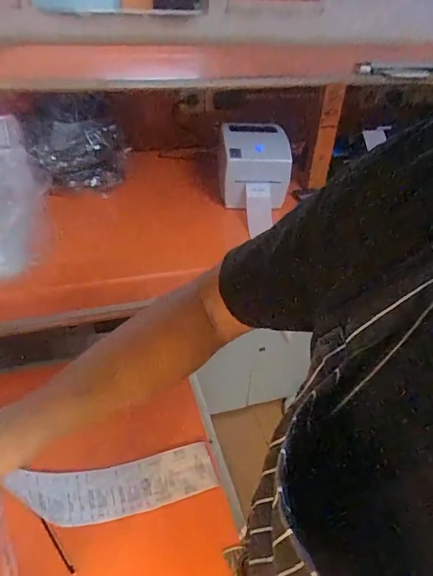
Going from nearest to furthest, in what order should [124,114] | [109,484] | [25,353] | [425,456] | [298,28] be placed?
[425,456] < [109,484] < [25,353] < [124,114] < [298,28]

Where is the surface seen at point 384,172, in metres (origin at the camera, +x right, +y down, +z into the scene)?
(0.509, -0.350, 1.290)

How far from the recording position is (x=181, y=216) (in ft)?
4.914

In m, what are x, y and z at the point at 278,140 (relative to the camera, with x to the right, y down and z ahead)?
(0.165, -0.395, 1.139)

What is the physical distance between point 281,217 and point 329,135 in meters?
0.259

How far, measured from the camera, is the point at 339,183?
126.2 centimetres

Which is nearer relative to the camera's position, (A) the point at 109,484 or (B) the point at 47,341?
(A) the point at 109,484

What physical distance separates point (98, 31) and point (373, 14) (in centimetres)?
90.5

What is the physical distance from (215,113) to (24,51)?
58.1 centimetres

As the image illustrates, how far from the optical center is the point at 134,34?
1.191 m

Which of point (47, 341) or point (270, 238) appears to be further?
point (270, 238)

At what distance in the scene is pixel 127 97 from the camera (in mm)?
1116

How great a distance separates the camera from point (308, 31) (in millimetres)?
1387

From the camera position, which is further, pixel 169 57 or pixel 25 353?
pixel 169 57

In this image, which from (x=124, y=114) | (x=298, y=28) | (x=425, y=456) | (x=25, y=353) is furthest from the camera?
(x=298, y=28)

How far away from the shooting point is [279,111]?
156.3 centimetres

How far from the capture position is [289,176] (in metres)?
1.145

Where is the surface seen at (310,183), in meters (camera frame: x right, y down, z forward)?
(0.273, -0.302, 1.233)

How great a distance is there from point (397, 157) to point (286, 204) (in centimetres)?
37.8

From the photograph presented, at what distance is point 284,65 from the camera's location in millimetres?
1423

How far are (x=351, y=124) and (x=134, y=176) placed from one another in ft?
2.097

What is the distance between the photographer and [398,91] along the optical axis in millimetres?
1178

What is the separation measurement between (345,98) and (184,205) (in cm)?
61.0
